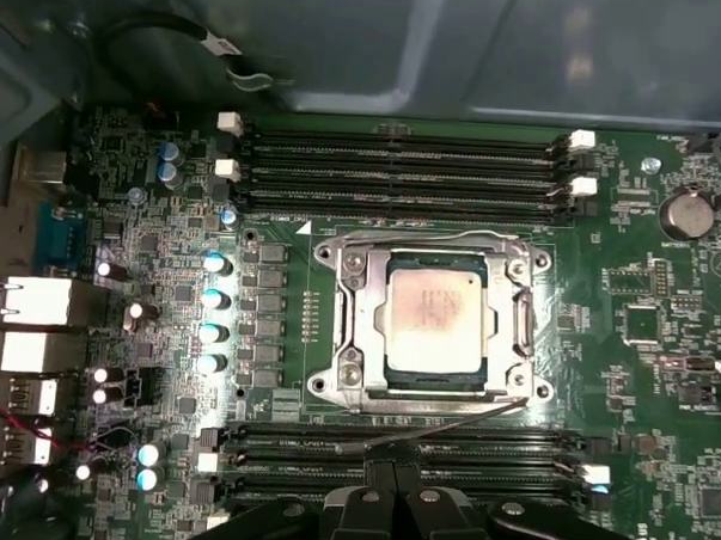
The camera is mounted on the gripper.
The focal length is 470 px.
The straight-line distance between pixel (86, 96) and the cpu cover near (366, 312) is 5.9 inches.
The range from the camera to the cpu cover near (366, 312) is 7.6 inches.
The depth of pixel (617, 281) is 8.1 inches.
